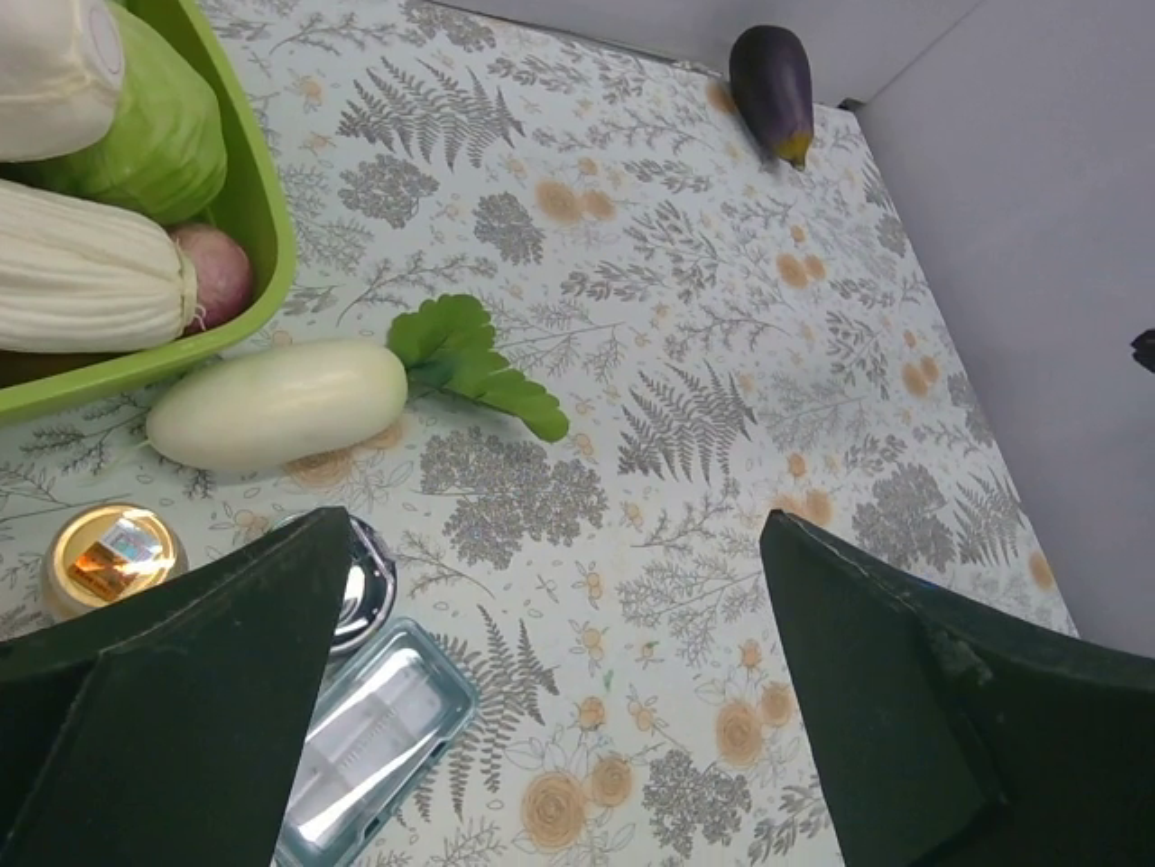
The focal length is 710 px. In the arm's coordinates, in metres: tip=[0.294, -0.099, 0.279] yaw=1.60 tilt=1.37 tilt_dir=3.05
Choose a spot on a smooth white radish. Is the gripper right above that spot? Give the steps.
Smooth white radish: pixel (271, 407)
Going straight down, the gripper lands at: (296, 673)
Error right in the image ≈ -0.042 m
Error up in the image ≈ 0.112 m
Image right, in the arm's axes = (cos(yaw), sin(yaw)) = (cos(1.60), sin(1.60)) = (-0.029, 1.000)
Image up, in the arm's axes = (-sin(yaw), cos(yaw)) = (-1.000, -0.029)
Move = error right · image right + error up · image up = -0.042 · (-0.029, 1.000) + 0.112 · (-1.000, -0.029) = (-0.111, -0.045) m
New position = tip + move = (0.294, -0.099) + (-0.111, -0.045) = (0.183, -0.144) m
Distance to move = √((-0.111)² + (-0.045)²) = 0.120 m
Lined up (within 0.02 m)? 0.120 ≥ 0.02, so no
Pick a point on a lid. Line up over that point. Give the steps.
Lid: pixel (370, 587)
Going straight down, the gripper lands at: (296, 673)
Error right in the image ≈ 0.025 m
Error up in the image ≈ 0.041 m
Image right, in the arm's axes = (cos(yaw), sin(yaw)) = (cos(1.60), sin(1.60)) = (-0.029, 1.000)
Image up, in the arm's axes = (-sin(yaw), cos(yaw)) = (-1.000, -0.029)
Move = error right · image right + error up · image up = 0.025 · (-0.029, 1.000) + 0.041 · (-1.000, -0.029) = (-0.042, 0.024) m
New position = tip + move = (0.294, -0.099) + (-0.042, 0.024) = (0.252, -0.075) m
Distance to move = √((-0.042)² + 0.024²) = 0.048 m
Lined up before moving (within 0.02 m)? 0.048 ≥ 0.02, so no
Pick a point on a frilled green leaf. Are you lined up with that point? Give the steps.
Frilled green leaf: pixel (443, 342)
Going straight down, the gripper lands at: (296, 673)
Error right in the image ≈ 0.052 m
Error up in the image ≈ 0.201 m
Image right, in the arm's axes = (cos(yaw), sin(yaw)) = (cos(1.60), sin(1.60)) = (-0.029, 1.000)
Image up, in the arm's axes = (-sin(yaw), cos(yaw)) = (-1.000, -0.029)
Move = error right · image right + error up · image up = 0.052 · (-0.029, 1.000) + 0.201 · (-1.000, -0.029) = (-0.203, 0.046) m
New position = tip + move = (0.294, -0.099) + (-0.203, 0.046) = (0.091, -0.053) m
Distance to move = √((-0.203)² + 0.046²) = 0.208 m
Lined up (within 0.02 m)? 0.208 ≥ 0.02, so no
